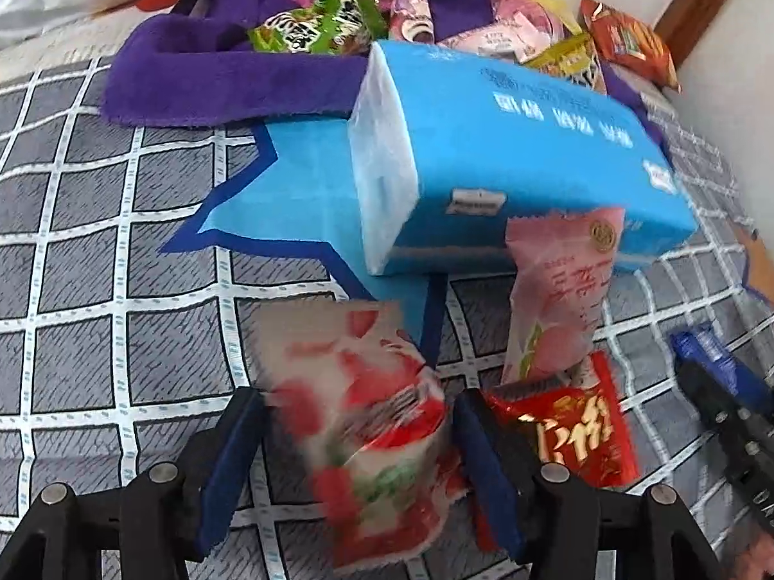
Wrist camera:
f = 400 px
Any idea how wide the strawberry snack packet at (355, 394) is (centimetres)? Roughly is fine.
approximately 4 cm
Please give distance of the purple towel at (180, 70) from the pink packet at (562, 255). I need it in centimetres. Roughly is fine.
approximately 17 cm
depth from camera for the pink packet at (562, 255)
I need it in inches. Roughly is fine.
approximately 5 in
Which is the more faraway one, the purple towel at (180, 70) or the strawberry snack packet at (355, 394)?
the purple towel
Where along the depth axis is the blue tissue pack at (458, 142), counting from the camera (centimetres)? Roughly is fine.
approximately 11 cm
